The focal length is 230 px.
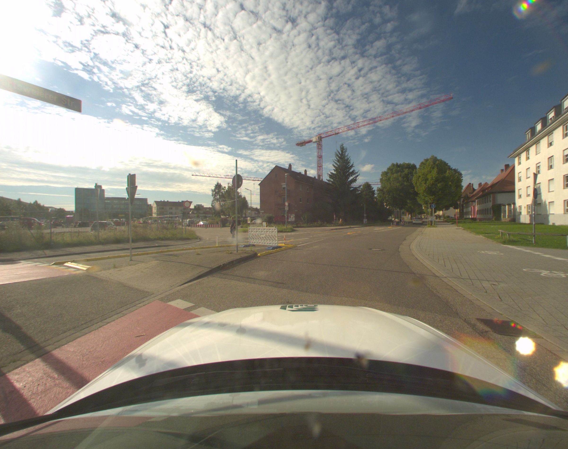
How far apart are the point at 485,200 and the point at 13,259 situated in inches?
3359

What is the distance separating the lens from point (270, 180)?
5155cm

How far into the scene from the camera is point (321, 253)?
9977mm

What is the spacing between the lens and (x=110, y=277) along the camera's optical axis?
6.32 m

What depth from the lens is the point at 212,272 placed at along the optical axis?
21.9 ft

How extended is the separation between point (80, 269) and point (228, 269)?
4620 millimetres

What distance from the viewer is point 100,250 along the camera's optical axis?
1221cm

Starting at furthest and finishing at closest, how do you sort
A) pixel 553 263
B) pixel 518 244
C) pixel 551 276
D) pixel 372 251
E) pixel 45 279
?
pixel 518 244 → pixel 372 251 → pixel 553 263 → pixel 45 279 → pixel 551 276

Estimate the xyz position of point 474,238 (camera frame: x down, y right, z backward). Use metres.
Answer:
(0.95, 13.48, -15.57)

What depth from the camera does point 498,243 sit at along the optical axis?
1230cm

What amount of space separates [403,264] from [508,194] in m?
64.4

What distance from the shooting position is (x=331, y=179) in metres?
52.3

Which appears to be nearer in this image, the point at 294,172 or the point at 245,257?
the point at 245,257

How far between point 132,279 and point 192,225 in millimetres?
41119

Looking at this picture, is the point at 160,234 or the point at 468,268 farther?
the point at 160,234

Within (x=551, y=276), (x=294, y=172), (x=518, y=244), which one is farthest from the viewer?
(x=294, y=172)

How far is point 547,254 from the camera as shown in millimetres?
8485

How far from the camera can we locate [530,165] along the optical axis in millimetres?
31522

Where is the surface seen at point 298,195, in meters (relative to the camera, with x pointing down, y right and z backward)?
(-6.20, 3.24, -49.30)

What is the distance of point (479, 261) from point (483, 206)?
249 feet

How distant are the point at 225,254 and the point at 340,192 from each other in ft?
157

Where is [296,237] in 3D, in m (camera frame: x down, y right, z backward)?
(1.04, 1.08, -19.45)

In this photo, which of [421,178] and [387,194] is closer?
[421,178]
